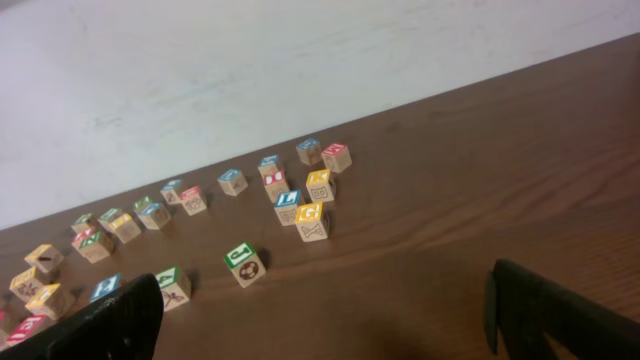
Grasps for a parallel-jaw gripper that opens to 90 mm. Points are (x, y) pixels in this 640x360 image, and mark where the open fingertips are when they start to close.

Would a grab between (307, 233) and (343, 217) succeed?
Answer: No

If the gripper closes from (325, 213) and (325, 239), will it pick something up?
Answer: Yes

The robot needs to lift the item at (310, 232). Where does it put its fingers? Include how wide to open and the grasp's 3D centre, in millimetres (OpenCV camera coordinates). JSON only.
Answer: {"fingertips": [[295, 229], [336, 225]], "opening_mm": 50, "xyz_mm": [-2, 56, 369]}

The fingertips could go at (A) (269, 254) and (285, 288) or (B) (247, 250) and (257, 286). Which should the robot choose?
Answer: B

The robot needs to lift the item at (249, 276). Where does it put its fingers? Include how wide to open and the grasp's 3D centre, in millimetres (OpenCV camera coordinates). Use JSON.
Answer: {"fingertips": [[226, 283], [268, 255]], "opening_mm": 52, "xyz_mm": [-74, 97, 347]}

